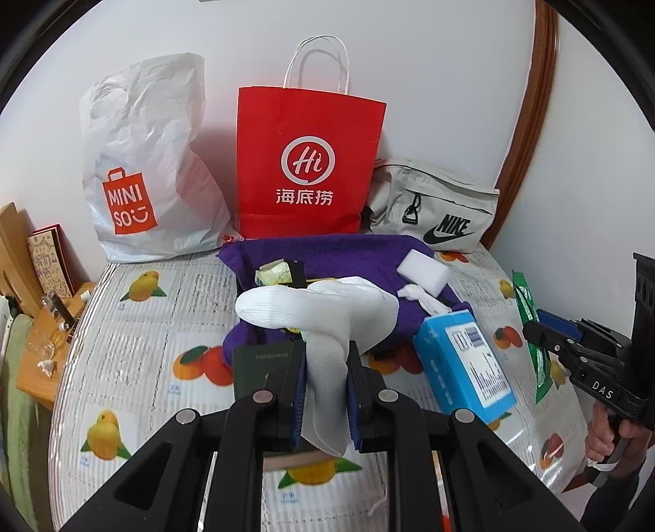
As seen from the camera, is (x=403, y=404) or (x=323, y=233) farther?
(x=323, y=233)

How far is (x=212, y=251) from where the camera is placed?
411 millimetres

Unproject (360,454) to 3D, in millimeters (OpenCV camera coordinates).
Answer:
(39, 182, 222)

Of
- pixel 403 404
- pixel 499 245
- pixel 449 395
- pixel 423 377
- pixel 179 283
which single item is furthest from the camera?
pixel 499 245

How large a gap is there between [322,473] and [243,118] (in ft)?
1.511

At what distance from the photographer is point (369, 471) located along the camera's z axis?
208mm

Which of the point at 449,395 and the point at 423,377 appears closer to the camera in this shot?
the point at 449,395

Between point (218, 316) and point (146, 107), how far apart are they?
0.980 feet

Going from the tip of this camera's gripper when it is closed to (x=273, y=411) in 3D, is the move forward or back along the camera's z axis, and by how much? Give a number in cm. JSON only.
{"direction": "back", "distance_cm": 5.9}

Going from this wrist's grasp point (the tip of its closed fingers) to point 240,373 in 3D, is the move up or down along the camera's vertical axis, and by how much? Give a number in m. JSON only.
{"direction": "down", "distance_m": 0.046}

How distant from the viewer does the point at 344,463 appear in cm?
21.4

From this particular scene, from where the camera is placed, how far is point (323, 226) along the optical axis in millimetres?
454

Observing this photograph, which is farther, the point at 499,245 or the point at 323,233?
the point at 499,245

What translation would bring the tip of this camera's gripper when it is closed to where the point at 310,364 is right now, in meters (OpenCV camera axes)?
(-0.005, 0.000, -0.025)

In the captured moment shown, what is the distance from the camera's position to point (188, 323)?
0.300m

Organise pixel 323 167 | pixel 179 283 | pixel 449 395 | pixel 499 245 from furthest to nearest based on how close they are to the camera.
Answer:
1. pixel 499 245
2. pixel 323 167
3. pixel 179 283
4. pixel 449 395

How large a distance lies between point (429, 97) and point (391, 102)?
0.099 meters

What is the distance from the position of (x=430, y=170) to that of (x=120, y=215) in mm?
540

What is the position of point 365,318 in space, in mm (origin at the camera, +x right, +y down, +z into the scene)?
(22, 18, 131)

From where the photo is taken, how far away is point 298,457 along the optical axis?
0.540ft

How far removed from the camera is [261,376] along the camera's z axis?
0.692 feet

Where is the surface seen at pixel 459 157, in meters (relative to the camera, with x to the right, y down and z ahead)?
(0.355, -0.332, 0.527)

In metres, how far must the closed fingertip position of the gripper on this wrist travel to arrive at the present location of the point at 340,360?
0.028

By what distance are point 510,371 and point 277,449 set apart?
42.6 cm

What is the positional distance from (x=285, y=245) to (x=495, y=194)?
516 millimetres

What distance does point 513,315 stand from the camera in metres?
0.417

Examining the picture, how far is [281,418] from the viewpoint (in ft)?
0.224
